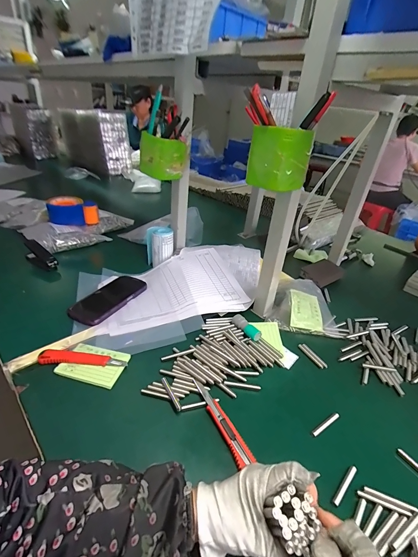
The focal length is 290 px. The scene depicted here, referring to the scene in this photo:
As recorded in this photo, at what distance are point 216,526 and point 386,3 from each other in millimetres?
644

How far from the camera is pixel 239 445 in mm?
371

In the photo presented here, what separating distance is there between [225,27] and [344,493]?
35.14 inches

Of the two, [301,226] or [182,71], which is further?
[301,226]

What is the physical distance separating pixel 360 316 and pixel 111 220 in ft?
2.575

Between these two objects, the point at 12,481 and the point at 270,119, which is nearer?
the point at 12,481

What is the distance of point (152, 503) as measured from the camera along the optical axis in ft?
0.876

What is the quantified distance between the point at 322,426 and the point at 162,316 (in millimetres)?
332

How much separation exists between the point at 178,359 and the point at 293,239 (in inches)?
25.76

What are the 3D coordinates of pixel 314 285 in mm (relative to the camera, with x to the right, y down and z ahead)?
(263, 18, 716)

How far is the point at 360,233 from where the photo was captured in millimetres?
1103

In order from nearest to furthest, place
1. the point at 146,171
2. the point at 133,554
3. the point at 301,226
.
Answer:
the point at 133,554 → the point at 146,171 → the point at 301,226

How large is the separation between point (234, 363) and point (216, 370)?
3.5cm

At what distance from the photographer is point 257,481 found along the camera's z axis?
0.274 m

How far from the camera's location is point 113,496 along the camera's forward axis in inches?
10.50

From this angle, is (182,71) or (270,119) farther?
(182,71)

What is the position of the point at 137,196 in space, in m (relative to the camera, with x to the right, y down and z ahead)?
(-0.352, -0.405, 1.411)

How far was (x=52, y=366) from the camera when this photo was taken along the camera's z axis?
1.503 feet

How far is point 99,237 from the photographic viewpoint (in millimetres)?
860

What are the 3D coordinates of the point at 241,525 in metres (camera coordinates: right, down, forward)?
(0.029, 0.222, 0.257)

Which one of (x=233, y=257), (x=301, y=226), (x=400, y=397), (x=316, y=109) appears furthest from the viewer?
(x=301, y=226)

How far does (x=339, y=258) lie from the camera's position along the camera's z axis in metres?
0.811

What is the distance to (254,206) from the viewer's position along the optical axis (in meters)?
0.957
